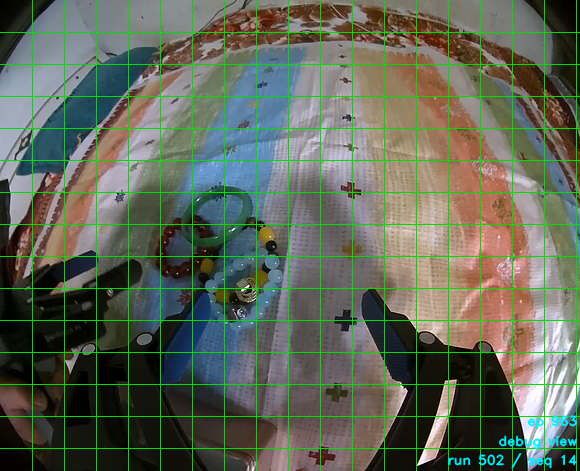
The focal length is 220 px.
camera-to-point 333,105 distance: 26.0 centimeters
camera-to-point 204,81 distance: 36.7 centimeters
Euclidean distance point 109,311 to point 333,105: 38.2 centimeters
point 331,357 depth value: 14.4 centimeters
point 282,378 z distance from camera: 14.6 centimeters
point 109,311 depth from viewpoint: 18.2 centimeters
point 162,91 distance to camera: 40.2 centimeters
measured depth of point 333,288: 16.7 centimeters
